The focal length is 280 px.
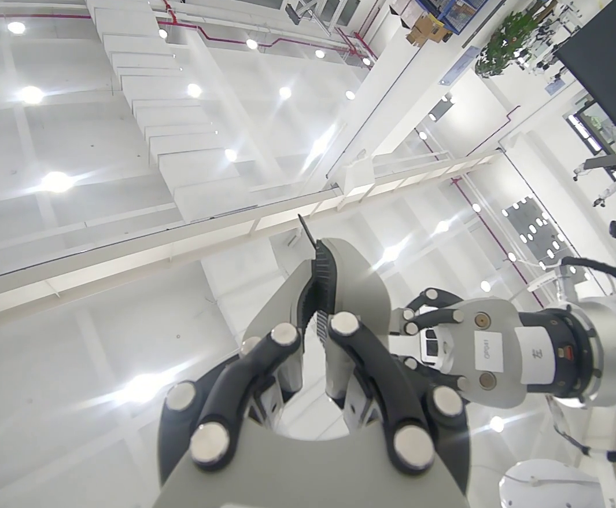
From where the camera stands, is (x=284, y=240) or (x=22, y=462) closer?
(x=22, y=462)

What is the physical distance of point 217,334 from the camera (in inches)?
186.53

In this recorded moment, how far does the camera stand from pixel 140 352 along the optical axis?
4.171 meters

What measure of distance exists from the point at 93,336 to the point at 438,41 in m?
7.491

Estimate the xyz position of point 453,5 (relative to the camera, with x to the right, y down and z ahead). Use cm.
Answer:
(231.5, -394.9, 413.3)

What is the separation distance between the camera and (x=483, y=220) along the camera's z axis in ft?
33.855

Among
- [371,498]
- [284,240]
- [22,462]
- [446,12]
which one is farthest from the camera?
[284,240]

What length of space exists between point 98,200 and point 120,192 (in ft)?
1.295

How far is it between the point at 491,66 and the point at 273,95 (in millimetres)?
5202

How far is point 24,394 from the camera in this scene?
3396 millimetres

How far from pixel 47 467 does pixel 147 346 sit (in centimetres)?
197.6

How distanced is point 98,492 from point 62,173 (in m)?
5.076

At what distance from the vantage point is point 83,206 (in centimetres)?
455.4

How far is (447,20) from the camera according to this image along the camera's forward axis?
4396 mm

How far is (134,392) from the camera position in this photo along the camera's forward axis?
395.4cm

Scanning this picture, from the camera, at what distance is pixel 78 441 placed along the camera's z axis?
346.3cm

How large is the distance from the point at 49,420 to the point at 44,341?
109.4cm

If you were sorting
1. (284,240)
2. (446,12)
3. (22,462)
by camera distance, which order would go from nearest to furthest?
(22,462), (446,12), (284,240)

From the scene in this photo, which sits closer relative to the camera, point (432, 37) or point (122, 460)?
point (122, 460)

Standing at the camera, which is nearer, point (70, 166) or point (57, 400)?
point (57, 400)

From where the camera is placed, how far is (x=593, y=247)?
8.236 meters

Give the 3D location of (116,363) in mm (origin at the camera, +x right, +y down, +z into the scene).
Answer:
(-2881, 1637, 3992)

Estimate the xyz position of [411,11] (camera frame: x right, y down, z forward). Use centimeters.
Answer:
(179.4, -418.2, 453.8)
